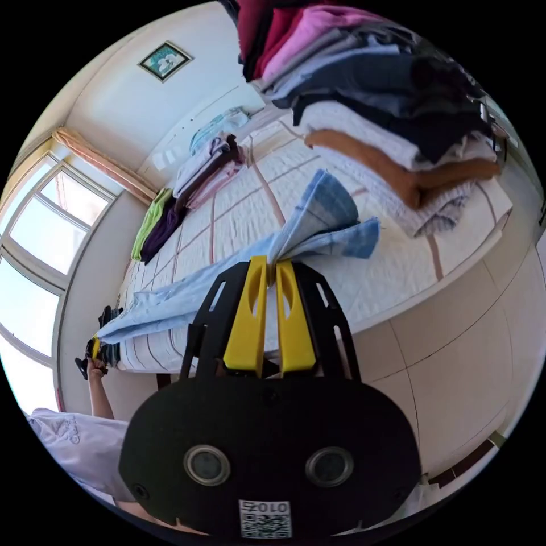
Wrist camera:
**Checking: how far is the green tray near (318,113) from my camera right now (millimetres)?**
not in the image

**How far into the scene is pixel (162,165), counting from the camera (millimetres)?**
1535 mm

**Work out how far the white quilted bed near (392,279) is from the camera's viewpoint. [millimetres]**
184 mm

